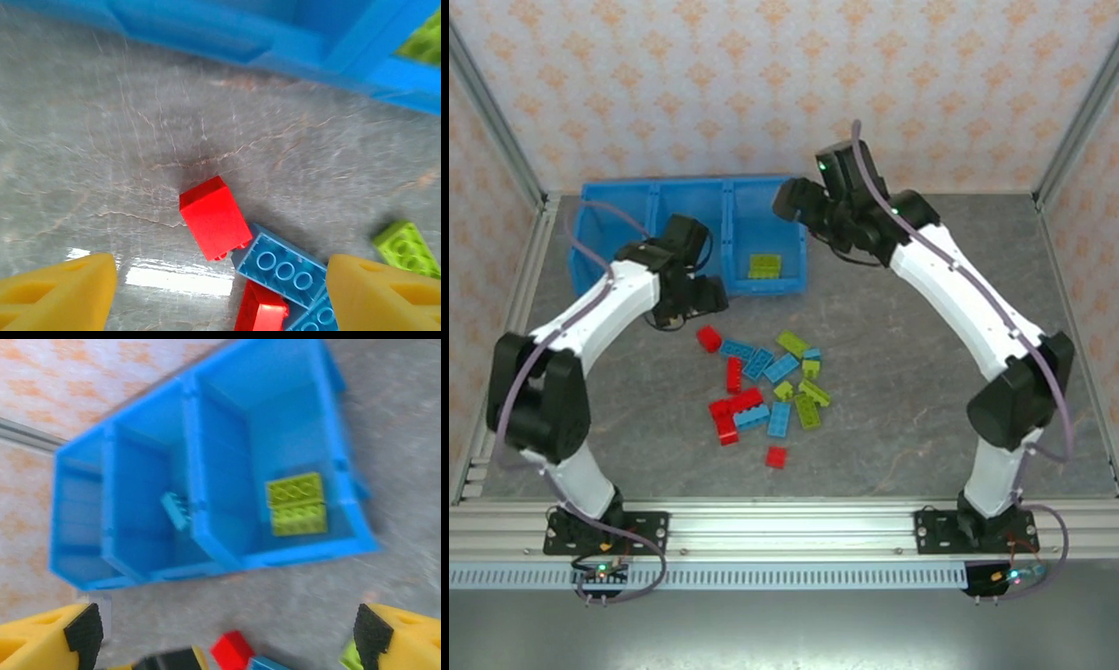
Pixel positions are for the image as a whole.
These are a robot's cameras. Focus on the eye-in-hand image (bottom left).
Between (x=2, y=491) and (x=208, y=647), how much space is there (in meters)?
0.52

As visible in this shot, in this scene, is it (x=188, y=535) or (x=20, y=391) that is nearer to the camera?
(x=188, y=535)

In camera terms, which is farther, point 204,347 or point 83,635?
point 204,347

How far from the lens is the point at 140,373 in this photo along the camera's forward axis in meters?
0.52

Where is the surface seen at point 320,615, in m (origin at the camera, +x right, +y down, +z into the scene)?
(0.111, 0.123, 0.349)

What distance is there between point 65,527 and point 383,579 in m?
0.46

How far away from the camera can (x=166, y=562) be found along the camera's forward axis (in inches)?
18.33

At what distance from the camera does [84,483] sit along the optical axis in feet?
1.84

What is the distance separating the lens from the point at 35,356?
0.47m

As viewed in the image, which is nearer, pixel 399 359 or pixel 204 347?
pixel 399 359

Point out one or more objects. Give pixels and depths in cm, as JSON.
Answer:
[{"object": "binned blue brick", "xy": [176, 508], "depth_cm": 45.0}]

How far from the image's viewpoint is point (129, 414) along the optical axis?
438mm

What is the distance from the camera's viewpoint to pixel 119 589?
21.79 inches

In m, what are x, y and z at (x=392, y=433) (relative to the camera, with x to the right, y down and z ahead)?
(0.186, -0.076, 0.334)

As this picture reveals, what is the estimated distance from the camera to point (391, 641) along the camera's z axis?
2.93 inches

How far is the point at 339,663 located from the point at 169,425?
1.234ft

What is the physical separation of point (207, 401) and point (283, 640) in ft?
0.97

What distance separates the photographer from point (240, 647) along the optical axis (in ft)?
1.25
